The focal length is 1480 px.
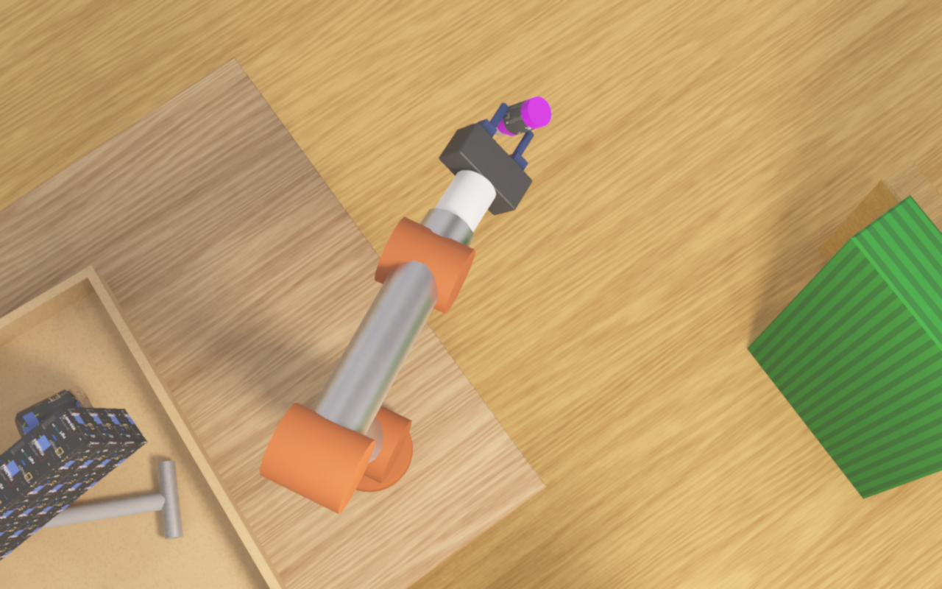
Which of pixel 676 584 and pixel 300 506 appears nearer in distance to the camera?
pixel 300 506

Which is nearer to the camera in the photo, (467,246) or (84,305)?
(467,246)

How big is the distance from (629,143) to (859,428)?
0.750m

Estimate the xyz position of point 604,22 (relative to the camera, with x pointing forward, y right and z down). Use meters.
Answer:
(2.989, 0.270, -0.549)

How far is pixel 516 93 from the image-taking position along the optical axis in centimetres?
295.5

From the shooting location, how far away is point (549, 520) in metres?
2.763

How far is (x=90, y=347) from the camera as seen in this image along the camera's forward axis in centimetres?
221.5

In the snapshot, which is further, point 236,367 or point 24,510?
point 236,367

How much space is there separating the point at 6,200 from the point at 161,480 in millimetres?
1000

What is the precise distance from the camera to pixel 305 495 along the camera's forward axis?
1725mm

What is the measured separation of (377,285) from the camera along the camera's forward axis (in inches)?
88.16

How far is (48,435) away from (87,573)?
1.090 ft

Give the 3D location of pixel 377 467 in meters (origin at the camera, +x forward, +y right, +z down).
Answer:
(1.989, -0.125, 0.232)

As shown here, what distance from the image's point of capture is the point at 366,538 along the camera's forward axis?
2153 millimetres

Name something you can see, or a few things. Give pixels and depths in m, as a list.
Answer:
- bottle (525, 117): 2.055 m

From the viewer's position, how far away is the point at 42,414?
6.832ft

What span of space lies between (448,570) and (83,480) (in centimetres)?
90.4

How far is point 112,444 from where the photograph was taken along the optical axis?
1.968 meters
